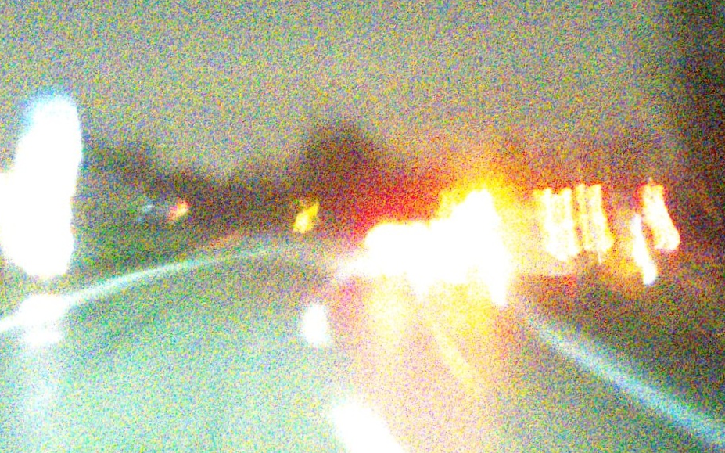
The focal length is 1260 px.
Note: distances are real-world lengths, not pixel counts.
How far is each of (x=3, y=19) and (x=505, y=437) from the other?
2060cm

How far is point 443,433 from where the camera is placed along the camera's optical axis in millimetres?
9344

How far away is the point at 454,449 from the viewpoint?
8.63 metres

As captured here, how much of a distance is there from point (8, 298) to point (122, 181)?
8.16m

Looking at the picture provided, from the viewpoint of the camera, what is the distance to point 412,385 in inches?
473

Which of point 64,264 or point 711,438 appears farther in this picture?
point 64,264

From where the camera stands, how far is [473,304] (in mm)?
24785

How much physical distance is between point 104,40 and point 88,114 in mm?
3190

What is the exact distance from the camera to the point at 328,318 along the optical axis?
19.0 m

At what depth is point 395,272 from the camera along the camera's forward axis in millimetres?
24795

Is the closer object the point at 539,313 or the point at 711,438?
the point at 711,438

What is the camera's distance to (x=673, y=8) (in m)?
33.5

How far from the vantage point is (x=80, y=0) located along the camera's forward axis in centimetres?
2735

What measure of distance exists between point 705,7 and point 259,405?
25013 mm

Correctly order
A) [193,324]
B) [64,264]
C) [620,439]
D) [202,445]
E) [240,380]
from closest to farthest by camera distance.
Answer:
[202,445], [620,439], [240,380], [193,324], [64,264]

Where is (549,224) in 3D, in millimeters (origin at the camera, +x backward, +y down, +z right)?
(-80586, -167, 11614)

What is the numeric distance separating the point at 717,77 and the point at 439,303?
1539cm

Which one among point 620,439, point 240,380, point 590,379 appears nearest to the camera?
point 620,439

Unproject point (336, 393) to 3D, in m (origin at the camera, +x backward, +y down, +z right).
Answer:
(-11.18, 1.41, -0.23)

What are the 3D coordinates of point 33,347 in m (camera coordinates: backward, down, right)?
(-24.67, 2.31, -6.54)

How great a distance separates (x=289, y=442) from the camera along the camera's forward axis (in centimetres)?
873

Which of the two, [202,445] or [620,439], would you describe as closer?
[202,445]

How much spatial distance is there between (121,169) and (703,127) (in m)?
20.3
